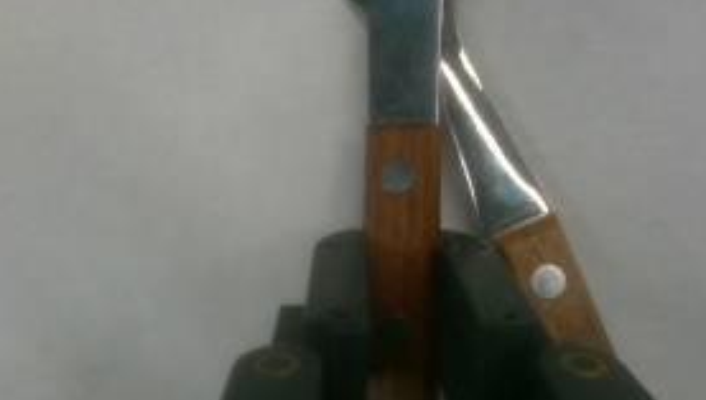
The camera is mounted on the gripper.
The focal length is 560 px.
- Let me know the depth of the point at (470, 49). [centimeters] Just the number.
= 11.3
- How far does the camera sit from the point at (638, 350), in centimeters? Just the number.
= 10.7
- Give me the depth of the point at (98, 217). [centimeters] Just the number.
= 11.5
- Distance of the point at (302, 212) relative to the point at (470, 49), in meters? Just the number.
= 0.047
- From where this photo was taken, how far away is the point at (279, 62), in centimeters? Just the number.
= 11.5
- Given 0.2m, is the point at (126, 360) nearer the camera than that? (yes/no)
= yes
